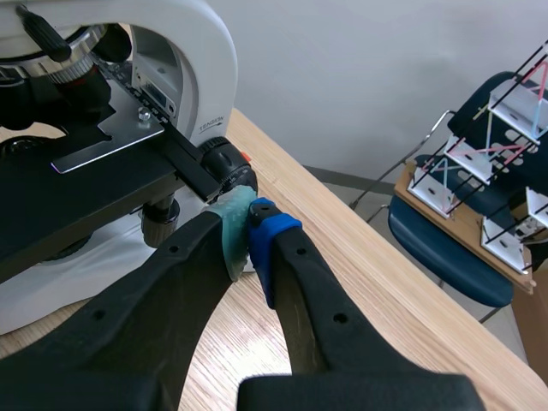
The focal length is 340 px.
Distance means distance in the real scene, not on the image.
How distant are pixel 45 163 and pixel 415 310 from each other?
439mm

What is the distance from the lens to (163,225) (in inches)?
9.62

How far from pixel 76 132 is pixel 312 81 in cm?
106.0

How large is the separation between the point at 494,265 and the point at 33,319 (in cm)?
111.9

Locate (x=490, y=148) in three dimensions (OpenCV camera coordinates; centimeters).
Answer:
(65.2, -17.1, 102.5)

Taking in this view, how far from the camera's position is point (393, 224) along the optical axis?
986 mm

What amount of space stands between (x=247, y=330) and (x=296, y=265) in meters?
0.295

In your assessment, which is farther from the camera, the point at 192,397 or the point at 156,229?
the point at 192,397

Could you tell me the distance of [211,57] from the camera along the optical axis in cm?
20.9

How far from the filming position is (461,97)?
4.084 feet

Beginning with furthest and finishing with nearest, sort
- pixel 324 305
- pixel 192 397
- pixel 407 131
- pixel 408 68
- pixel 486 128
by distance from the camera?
pixel 407 131
pixel 408 68
pixel 486 128
pixel 192 397
pixel 324 305

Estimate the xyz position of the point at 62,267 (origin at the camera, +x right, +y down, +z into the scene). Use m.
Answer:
(-0.169, 0.050, 0.258)

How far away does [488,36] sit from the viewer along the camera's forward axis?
107.5 centimetres

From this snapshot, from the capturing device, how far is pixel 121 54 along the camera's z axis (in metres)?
0.186

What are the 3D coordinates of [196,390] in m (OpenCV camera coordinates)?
(-0.076, 0.171, 0.304)

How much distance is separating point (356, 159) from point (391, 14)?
0.605m

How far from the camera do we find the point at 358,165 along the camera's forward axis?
59.00 inches

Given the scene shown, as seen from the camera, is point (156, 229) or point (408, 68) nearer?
point (156, 229)

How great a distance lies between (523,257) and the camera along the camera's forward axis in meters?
1.069

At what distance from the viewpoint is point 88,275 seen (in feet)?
0.898

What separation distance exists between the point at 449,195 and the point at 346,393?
1193 mm

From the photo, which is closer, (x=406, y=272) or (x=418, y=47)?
(x=406, y=272)

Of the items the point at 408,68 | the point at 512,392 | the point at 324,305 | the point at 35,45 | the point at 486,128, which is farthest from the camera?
the point at 408,68
